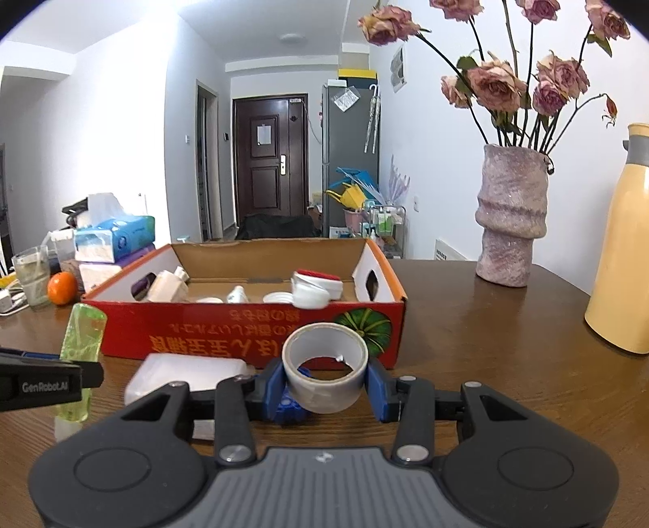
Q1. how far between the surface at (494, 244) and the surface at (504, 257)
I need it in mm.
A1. 29 mm

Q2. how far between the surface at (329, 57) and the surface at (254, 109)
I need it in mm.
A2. 1393 mm

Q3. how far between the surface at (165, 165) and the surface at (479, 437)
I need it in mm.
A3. 2939 mm

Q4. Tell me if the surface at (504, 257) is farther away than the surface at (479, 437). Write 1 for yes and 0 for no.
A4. 1

